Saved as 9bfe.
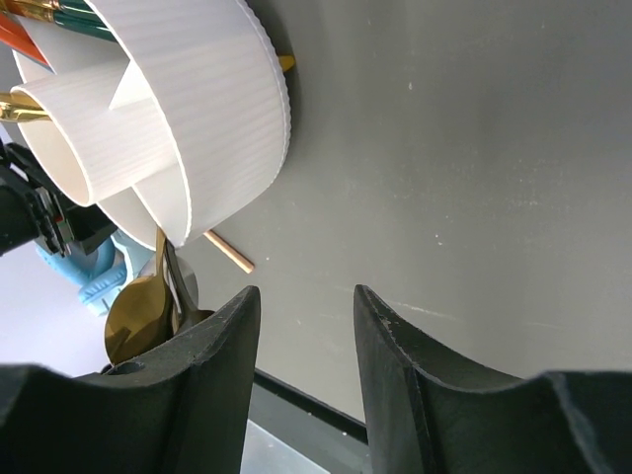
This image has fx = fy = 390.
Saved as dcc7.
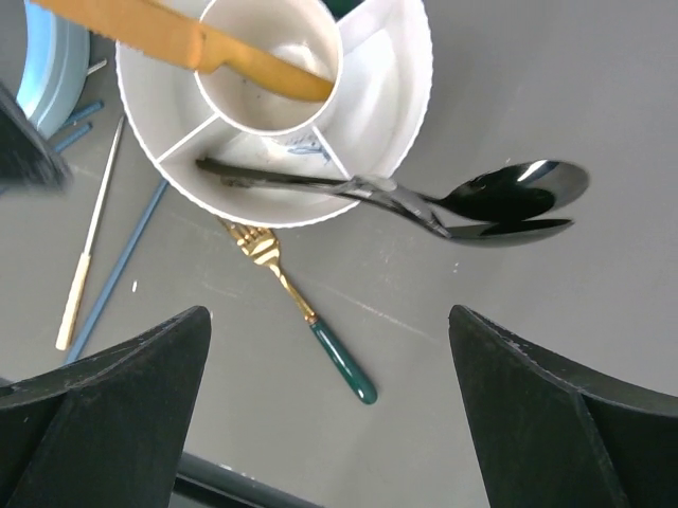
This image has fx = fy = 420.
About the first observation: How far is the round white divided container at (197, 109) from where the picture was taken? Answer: 16.7 centimeters
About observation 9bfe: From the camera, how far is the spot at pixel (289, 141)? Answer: 25.4 centimeters
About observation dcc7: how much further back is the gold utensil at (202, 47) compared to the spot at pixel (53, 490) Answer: 9.8 centimeters
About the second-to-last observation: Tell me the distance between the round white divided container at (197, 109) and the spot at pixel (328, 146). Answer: 9.1 centimeters
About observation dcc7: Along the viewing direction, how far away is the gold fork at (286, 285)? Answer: 31.4 centimeters
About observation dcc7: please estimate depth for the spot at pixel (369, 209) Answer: 30.5 centimeters
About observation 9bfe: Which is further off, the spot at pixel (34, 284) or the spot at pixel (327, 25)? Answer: the spot at pixel (34, 284)
